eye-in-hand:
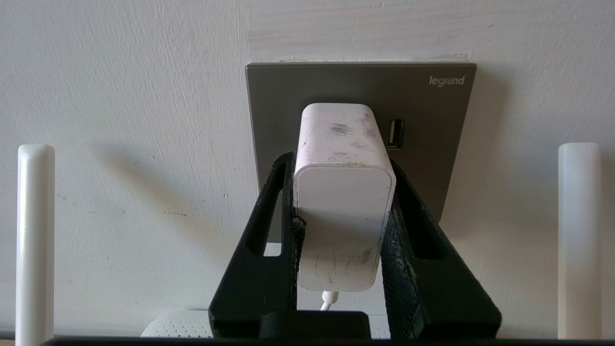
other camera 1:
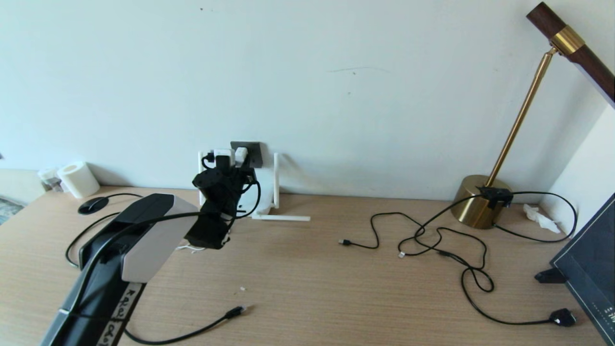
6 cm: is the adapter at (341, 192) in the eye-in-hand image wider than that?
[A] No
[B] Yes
A
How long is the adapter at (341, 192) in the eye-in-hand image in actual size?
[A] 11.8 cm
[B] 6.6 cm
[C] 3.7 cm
B
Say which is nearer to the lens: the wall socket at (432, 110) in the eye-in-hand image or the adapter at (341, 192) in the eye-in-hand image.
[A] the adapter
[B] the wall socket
A
